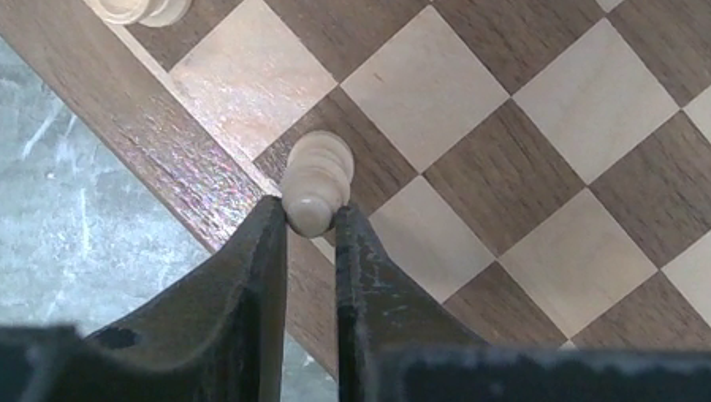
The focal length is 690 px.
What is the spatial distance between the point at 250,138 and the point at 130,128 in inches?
1.21

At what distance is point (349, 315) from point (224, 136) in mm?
94

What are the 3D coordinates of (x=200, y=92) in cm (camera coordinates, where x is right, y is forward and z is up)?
(-3.9, 16.8, 2.7)

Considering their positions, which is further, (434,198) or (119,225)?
(119,225)

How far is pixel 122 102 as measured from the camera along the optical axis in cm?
16.9

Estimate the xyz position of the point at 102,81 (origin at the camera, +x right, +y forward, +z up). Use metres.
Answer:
(-0.063, 0.168, 0.030)

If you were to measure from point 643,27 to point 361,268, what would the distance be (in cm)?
10.4

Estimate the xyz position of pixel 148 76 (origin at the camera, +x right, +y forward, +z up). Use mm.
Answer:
(-52, 167, 31)

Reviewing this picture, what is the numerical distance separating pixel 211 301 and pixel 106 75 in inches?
3.83

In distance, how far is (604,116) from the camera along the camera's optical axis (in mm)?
169

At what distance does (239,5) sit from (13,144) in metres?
0.09

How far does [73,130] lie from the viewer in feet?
0.64

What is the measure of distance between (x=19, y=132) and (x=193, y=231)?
6.2 cm

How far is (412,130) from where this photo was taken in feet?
0.56

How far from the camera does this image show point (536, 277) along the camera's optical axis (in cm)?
18.2

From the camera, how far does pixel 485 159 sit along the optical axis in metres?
0.17

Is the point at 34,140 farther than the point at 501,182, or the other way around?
the point at 34,140

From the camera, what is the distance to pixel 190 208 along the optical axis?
0.18m

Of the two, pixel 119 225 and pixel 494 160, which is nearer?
pixel 494 160

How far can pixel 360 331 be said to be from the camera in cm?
8.2

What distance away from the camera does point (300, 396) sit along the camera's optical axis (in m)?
0.22
